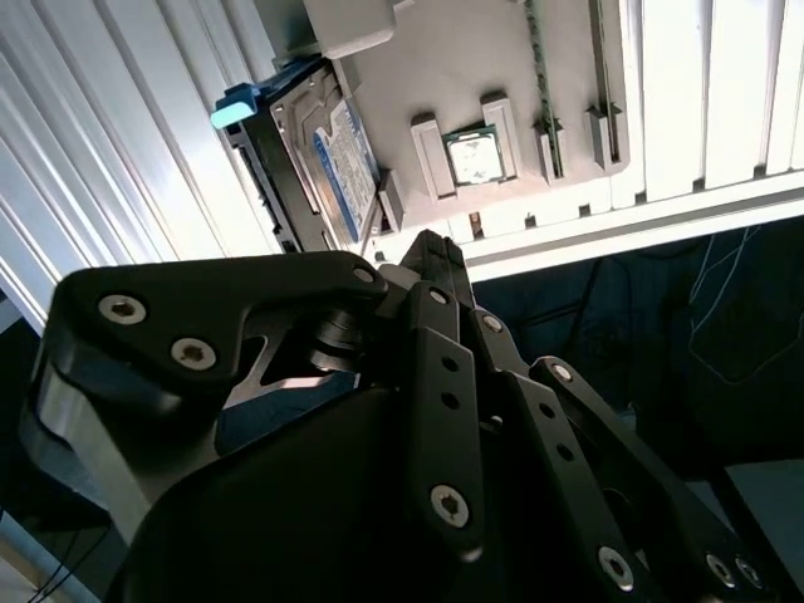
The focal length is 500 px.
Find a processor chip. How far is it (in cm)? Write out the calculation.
Location: (472, 151)
Edges: (469, 132), (480, 182)
Apparent size = √((480 - 469)² + (182 - 132)²) = 51 px
Physical size ≈ 3.4 cm
Distance from the camera = focal length · physical size / apparent size = 500 · 3.4 / 51 = 33.3 cm
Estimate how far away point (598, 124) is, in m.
0.306
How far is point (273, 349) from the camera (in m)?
0.102
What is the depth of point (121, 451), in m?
0.068
